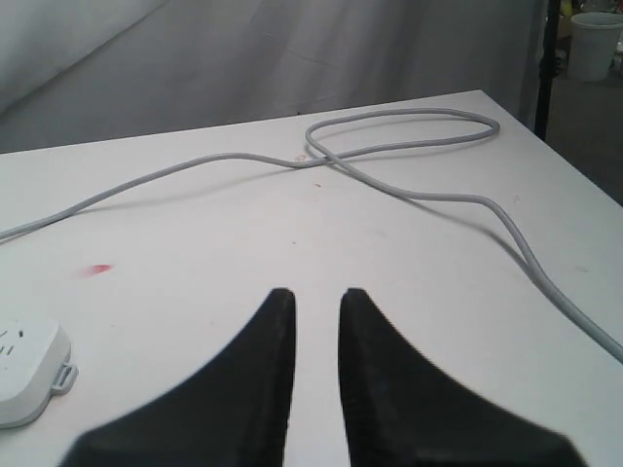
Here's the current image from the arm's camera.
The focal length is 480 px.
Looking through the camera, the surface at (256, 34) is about 90 centimetres away.
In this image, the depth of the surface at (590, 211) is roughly 42 centimetres.
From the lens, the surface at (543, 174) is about 48 centimetres away.
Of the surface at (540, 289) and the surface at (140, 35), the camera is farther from the surface at (140, 35).
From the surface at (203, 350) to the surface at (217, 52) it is 70 centimetres.
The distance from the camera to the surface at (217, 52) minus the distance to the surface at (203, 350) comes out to 57 centimetres.
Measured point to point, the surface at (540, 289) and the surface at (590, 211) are 12 centimetres apart.
